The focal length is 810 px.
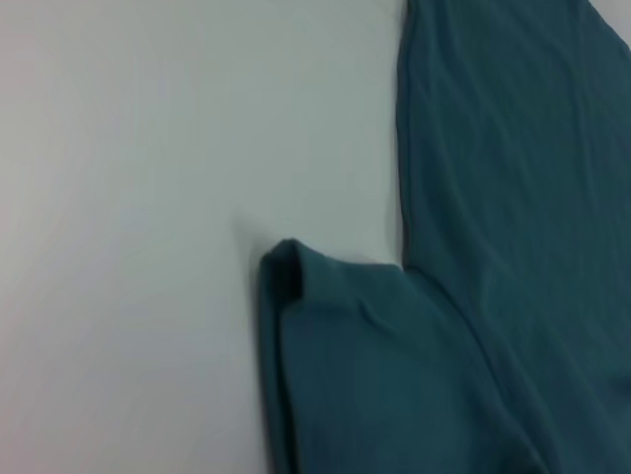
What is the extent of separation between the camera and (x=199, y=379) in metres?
0.204

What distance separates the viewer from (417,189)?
0.326 meters

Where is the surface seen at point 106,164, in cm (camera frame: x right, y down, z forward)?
(-5.4, -1.9, 21.0)

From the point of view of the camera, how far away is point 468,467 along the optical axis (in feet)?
0.869

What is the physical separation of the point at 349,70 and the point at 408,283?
0.319 feet

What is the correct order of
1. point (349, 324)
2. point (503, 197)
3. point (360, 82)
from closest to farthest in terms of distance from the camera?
point (349, 324), point (360, 82), point (503, 197)

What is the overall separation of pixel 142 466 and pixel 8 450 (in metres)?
0.032

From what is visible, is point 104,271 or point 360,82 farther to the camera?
point 360,82

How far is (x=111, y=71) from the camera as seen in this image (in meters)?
0.226

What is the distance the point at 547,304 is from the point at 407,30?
0.471 feet

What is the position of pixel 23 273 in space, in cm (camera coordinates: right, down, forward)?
(-6.4, 0.8, 17.8)

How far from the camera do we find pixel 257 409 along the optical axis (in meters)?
0.215

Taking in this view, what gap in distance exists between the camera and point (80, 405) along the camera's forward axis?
0.577 feet

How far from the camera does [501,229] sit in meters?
0.367

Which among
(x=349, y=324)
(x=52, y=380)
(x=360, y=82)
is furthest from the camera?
(x=360, y=82)

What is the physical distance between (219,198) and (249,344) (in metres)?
0.044

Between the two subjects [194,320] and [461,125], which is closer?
[194,320]

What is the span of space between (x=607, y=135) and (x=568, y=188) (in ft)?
0.378

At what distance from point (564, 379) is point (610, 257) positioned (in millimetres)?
144

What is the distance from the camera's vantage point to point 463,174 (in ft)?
1.188

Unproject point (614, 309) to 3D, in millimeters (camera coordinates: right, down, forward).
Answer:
(151, 37, 425)

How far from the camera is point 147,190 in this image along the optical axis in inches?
8.54

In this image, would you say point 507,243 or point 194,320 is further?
point 507,243
